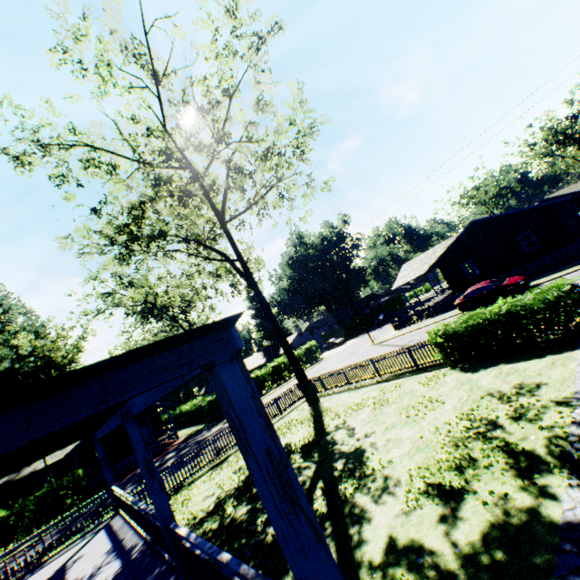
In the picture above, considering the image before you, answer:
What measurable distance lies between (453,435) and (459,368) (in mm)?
5466

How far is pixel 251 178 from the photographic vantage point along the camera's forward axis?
52.7 ft

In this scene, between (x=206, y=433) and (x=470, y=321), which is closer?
(x=470, y=321)

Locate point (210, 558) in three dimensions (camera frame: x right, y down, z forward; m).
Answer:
(-1.13, 3.83, 4.14)

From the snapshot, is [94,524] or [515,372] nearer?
[515,372]

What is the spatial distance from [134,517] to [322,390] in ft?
43.8

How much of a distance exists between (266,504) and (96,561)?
34.6ft

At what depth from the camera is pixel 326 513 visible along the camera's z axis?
23.5 ft

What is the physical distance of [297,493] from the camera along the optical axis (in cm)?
220

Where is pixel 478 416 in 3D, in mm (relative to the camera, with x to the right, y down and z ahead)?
(5208, 3501, 8031)

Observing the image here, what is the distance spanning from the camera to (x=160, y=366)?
2.00 meters

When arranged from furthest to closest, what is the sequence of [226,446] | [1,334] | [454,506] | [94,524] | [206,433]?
[1,334]
[206,433]
[226,446]
[94,524]
[454,506]

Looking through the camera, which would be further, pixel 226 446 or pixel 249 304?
pixel 249 304

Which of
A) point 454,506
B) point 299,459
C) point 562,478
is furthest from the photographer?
point 299,459

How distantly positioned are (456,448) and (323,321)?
6635 centimetres

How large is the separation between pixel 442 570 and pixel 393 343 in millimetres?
23353

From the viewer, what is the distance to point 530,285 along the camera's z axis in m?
20.8

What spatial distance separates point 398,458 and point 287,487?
7249 millimetres

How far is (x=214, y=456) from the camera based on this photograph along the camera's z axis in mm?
17047

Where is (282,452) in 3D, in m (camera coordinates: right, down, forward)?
(-0.06, 1.27, 2.26)

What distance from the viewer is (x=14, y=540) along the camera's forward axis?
73.9ft

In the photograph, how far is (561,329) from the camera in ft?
32.1

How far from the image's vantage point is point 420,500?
6027mm
